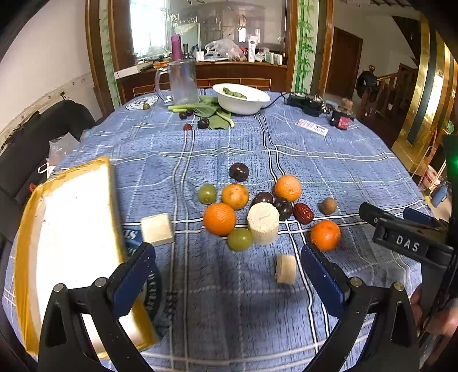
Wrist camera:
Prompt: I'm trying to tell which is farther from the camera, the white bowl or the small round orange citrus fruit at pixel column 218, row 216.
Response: white bowl

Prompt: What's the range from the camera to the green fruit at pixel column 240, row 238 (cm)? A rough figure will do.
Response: 17

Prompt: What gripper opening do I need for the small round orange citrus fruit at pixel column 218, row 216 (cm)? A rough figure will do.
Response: 3

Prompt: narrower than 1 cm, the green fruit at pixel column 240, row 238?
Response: No

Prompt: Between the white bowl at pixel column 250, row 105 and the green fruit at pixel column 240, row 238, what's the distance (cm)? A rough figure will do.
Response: 33

